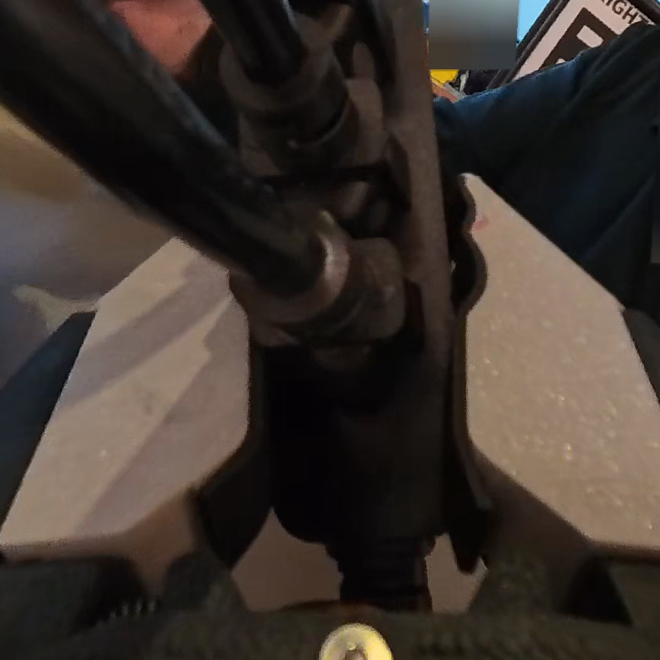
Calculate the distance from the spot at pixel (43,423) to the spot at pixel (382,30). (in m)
roughly 0.079 m

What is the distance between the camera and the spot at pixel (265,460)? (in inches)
I'd estimate 3.2 in.

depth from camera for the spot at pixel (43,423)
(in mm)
Close to 79 mm.

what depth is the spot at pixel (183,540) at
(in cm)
Its depth is about 7.2 cm.

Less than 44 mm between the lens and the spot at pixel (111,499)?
no

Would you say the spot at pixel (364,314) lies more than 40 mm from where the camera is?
yes

